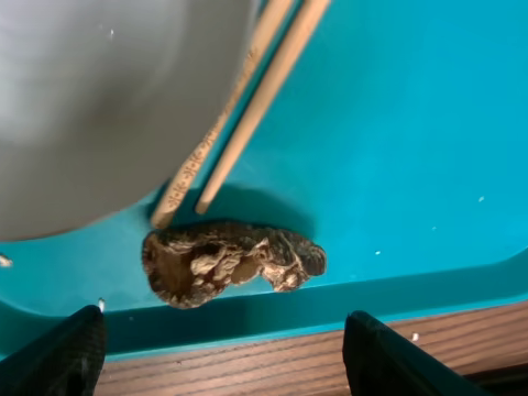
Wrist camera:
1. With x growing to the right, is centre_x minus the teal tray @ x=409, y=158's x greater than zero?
no
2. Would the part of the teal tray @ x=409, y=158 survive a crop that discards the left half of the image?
yes
